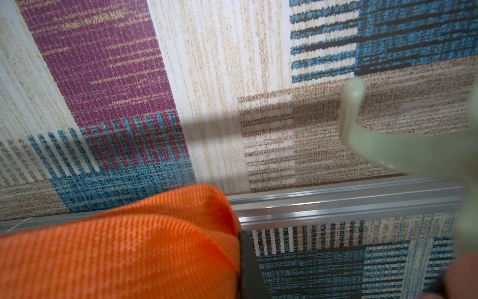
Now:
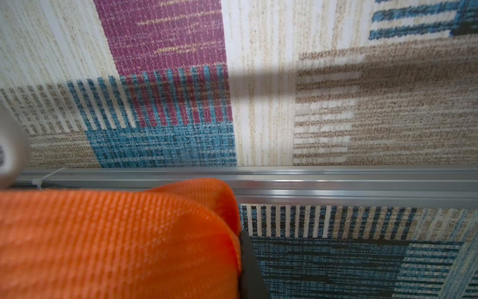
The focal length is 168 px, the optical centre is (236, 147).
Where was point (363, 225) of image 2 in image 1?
[323, 236]
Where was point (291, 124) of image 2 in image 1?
[242, 155]
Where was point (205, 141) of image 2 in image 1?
[167, 177]
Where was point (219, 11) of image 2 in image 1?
[163, 69]
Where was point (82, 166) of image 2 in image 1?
[50, 213]
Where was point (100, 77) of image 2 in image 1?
[60, 130]
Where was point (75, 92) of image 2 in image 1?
[36, 145]
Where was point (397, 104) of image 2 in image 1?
[327, 131]
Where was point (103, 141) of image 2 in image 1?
[69, 187]
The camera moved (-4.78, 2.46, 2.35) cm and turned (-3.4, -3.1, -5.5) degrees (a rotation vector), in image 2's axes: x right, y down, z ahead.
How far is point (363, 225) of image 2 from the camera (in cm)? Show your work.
In image 1: (323, 236)
Lens distortion: small, but non-square pixels can throw off triangulation
Depth by eye ≈ 25.6 cm
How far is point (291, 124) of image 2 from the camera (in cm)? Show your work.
In image 1: (242, 155)
Lens distortion: small
Without the rotation = (242, 155) rotated by (3.4, 3.1, 5.5) degrees = (251, 146)
Parallax in x = 251 - 291 = -40 px
Pixels from centre = 251 - 236 = 15 px
Depth = (focal length * move right - pixels from centre * move ahead) / parallax = (168 * (-4.78) - 15 * 2.35) / (-40) = (-803.04 - 35.25) / (-40) = -838.29 / (-40) = 21.0 cm
